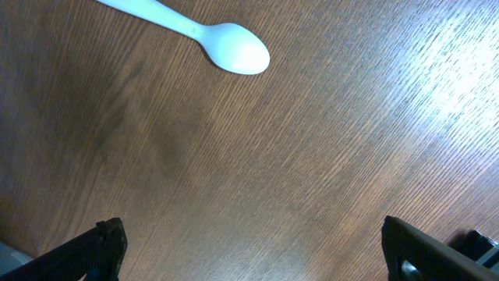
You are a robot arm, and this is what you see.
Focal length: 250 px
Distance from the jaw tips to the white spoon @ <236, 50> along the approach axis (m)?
About 0.13 m, forward only.
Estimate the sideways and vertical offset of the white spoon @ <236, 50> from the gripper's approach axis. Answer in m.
Shift 0.01 m left and 0.05 m up.
